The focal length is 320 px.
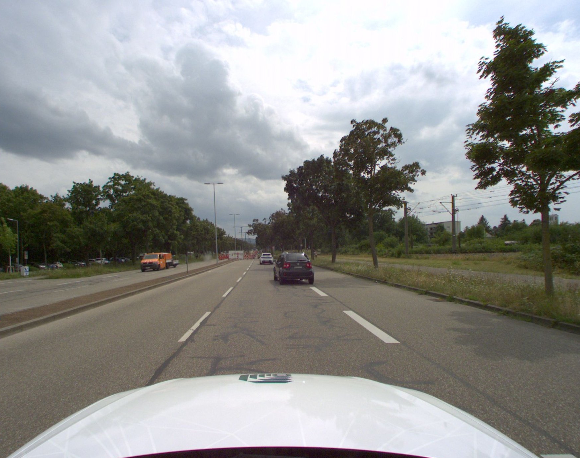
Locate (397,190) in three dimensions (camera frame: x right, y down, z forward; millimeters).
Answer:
(6177, -2170, 19736)

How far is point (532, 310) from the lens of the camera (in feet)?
24.6

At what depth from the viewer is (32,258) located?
58.6 m

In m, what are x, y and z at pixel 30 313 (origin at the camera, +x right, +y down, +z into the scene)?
(-6.20, 1.99, 6.98)

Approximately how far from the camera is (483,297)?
9153 millimetres

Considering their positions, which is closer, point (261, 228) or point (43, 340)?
point (43, 340)

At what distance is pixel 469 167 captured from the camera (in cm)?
1039

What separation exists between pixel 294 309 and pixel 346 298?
258 cm

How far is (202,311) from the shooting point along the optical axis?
8110mm

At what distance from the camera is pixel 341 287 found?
1408 centimetres

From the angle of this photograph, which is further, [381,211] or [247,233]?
[247,233]

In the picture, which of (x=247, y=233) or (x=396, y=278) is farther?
(x=247, y=233)

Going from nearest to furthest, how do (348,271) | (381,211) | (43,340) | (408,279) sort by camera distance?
1. (43,340)
2. (408,279)
3. (381,211)
4. (348,271)

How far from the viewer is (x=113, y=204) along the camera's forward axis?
45.9 meters

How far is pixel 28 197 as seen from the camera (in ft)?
160

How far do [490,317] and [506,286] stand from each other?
3182mm

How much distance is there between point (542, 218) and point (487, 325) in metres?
3.89

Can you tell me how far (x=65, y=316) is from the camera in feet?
23.7

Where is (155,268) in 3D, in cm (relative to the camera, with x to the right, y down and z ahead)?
(-1437, 410, 3270)

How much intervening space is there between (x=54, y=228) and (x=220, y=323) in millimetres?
42490

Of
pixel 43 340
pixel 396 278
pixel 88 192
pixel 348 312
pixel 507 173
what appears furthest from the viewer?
pixel 88 192

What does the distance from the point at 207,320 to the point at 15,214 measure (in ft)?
188

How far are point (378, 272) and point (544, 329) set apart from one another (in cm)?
1158
